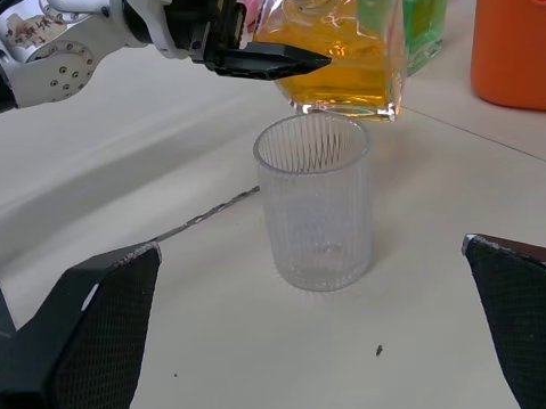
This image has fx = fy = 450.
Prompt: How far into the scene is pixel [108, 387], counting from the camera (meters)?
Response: From the viewpoint of this photo, pixel [108, 387] is 0.072 m away.

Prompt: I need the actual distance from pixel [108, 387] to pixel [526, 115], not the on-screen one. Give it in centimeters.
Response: Straight-line distance, pixel [108, 387] to pixel [526, 115]: 45.1 cm.

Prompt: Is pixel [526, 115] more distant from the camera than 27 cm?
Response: yes

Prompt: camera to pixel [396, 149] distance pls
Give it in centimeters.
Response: Pixel [396, 149] appears at a camera distance of 40.6 cm.

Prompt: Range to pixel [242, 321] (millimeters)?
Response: Measured from the camera, pixel [242, 321] is 279 mm away.

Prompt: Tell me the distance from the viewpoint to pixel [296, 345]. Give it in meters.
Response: From the viewpoint of this photo, pixel [296, 345] is 0.261 m away.

